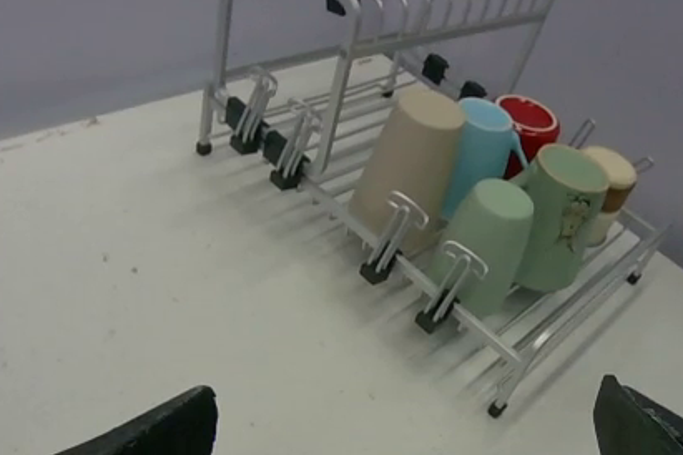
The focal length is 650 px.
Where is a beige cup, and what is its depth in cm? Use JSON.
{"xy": [412, 160], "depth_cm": 54.4}
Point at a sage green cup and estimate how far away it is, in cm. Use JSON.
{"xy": [567, 185], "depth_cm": 56.7}
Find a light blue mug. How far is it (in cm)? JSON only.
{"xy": [489, 138], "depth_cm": 60.3}
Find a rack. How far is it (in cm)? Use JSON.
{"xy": [434, 5], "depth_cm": 55.4}
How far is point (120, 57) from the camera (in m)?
0.69
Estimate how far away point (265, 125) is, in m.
0.61
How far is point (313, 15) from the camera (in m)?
0.88
